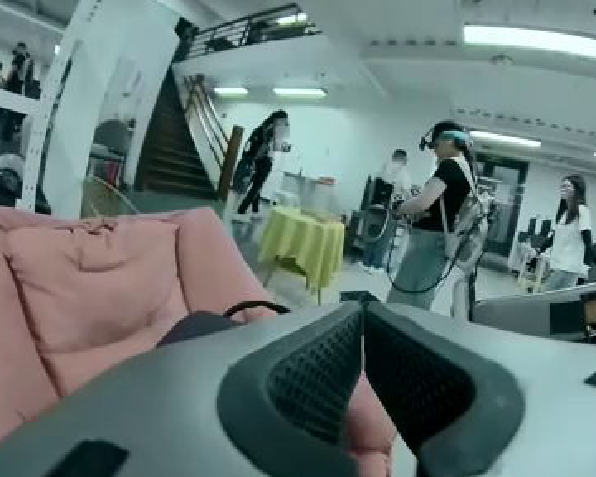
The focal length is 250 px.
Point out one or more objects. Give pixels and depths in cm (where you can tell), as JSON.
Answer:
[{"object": "pink chair", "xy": [75, 292]}, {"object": "backpack", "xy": [199, 325], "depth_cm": 36.1}]

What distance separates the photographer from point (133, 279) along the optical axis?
1.612ft

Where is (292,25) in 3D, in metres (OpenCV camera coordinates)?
(-0.301, -3.742, 3.538)

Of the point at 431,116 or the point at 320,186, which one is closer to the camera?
the point at 431,116

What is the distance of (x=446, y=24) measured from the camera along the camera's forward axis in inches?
61.13

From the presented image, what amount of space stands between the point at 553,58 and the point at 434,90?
1948 mm

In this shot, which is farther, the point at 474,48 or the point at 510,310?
the point at 474,48

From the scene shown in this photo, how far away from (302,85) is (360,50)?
6.085 feet

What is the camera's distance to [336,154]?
13.041 feet

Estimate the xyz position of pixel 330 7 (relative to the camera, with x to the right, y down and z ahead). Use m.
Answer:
(0.203, -2.282, 1.840)

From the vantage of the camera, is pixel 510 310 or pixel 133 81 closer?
pixel 510 310

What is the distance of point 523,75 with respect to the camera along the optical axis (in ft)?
5.627

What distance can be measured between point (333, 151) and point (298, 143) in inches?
28.56

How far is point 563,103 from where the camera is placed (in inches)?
70.02

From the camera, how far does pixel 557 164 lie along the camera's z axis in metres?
3.094

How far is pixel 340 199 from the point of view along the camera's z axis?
3.990 metres

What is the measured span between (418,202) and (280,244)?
1.014m

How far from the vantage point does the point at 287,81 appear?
13.714 feet
